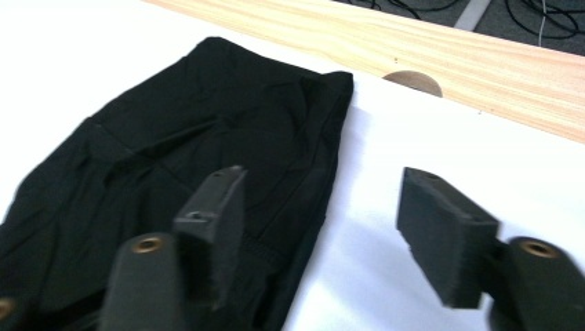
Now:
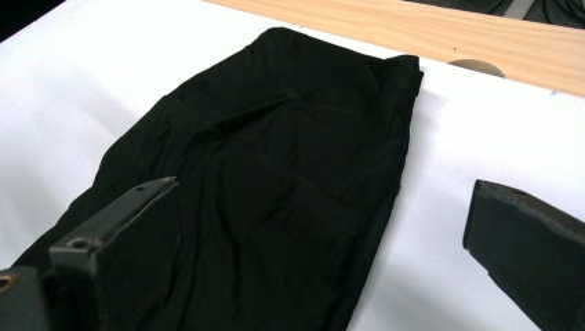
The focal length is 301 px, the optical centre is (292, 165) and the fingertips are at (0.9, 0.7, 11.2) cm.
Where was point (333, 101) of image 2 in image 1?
[263, 122]
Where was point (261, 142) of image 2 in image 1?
[186, 171]
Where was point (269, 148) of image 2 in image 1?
[194, 177]
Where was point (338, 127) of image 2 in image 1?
[265, 153]
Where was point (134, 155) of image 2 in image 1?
[52, 185]
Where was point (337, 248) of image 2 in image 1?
[255, 288]
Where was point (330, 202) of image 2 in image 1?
[248, 240]
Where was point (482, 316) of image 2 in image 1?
out of view
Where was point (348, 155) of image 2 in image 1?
[272, 185]
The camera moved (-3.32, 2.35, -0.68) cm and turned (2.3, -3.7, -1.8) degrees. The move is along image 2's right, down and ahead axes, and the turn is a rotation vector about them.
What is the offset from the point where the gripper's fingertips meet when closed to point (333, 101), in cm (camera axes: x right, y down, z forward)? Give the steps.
Match in image 1: (263, 122)
Lens distortion: small
Corrected for the turn = (263, 122) rotated by (-2.3, 3.7, 1.8) degrees = (284, 134)
Parallax in x = 284 - 333 = -49 px
Pixels from centre = 284 - 292 = -8 px
Depth = (focal length × move right - pixels from centre × move ahead) / parallax = (301 × (-3.32) - (-8) × (-0.68)) / (-49) = (-999.32 - 5.44) / (-49) = -1004.76 / (-49) = 20.5 cm
Right of the camera = (x - centre x) × depth / focal length = (333 - 292) × 20.5 / 301 = 2.8 cm
Down from the camera = (y - centre y) × depth / focal length = (101 - 165) × 20.5 / 301 = -4.4 cm
From the fingertips = (right, down, depth) - fingertips = (2.8, -4.4, 20.5) - (0.9, 0.7, 11.2) = (1.9, -5.1, 9.3) cm
If I closed now, would that point be between the fingertips? no
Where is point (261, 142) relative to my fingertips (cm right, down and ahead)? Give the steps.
Match in image 1: (186, 171)
Lens distortion: small
Corrected for the turn = (186, 171) rotated by (-2.3, 3.7, 1.8) degrees = (207, 180)
Parallax in x = 207 - 261 = -54 px
Pixels from centre = 207 - 292 = -85 px
Depth = (focal length × move right - pixels from centre × move ahead) / parallax = (301 × (-3.32) - (-85) × (-0.68)) / (-54) = (-999.32 - 57.8) / (-54) = -1057.12 / (-54) = 19.6 cm
Right of the camera = (x - centre x) × depth / focal length = (261 - 292) × 19.6 / 301 = -2.0 cm
Down from the camera = (y - centre y) × depth / focal length = (142 - 165) × 19.6 / 301 = -1.5 cm
From the fingertips = (right, down, depth) - fingertips = (-2.0, -1.5, 19.6) - (0.9, 0.7, 11.2) = (-2.9, -2.2, 8.4) cm
If I closed now, would that point be between the fingertips? no
